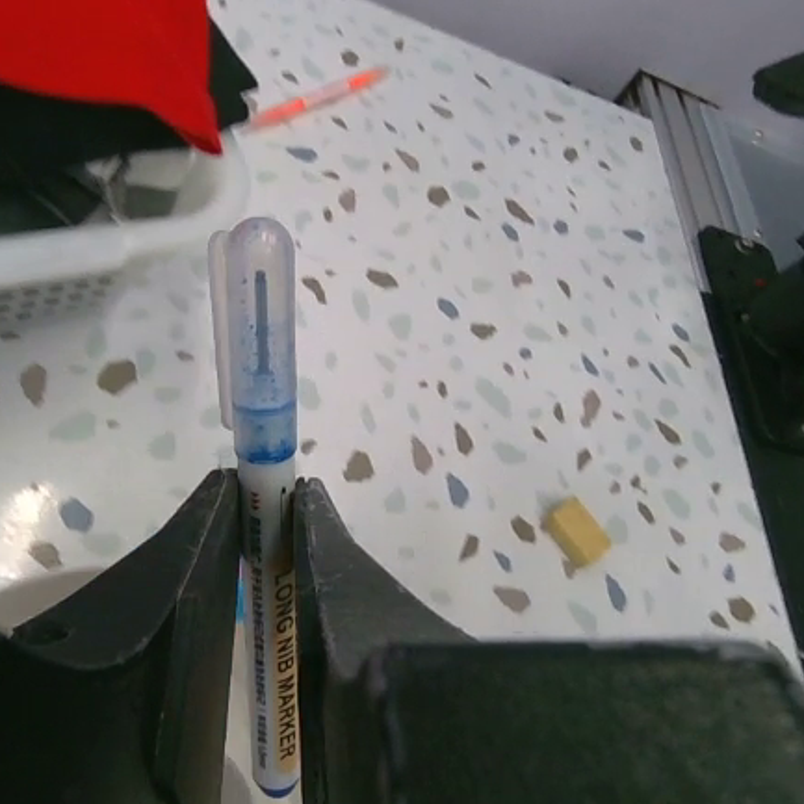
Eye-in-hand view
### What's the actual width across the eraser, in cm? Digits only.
3.3

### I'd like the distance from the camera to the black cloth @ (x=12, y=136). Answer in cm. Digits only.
22.2

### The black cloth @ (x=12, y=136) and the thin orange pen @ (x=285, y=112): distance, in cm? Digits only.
29.0

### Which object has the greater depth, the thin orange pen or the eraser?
thin orange pen

